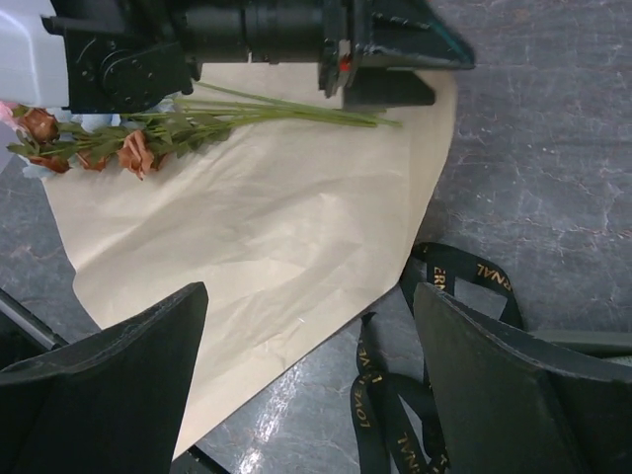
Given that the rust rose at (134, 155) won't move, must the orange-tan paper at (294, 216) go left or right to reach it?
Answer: Left.
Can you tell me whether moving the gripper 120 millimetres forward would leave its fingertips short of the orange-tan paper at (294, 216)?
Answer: Yes.
